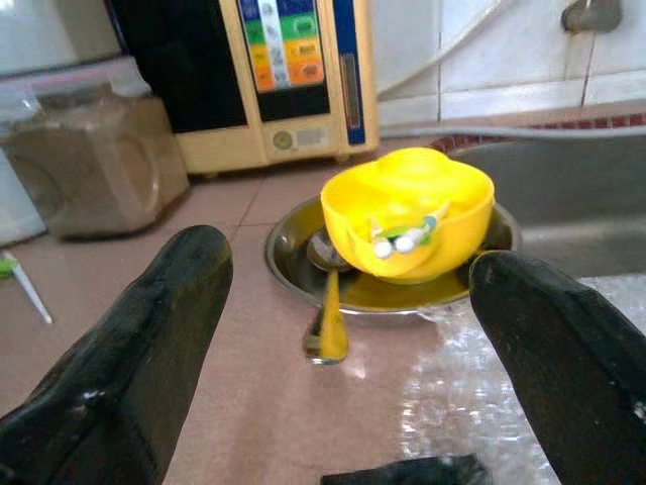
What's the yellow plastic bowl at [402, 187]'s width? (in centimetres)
around 10.5 centimetres
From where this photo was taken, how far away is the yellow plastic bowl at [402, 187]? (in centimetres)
around 31.4 centimetres
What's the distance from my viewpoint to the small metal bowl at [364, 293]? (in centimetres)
around 26.2 centimetres
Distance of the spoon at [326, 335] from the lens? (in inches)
around 7.0 inches
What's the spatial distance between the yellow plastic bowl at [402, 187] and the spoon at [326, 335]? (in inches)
around 6.7 inches
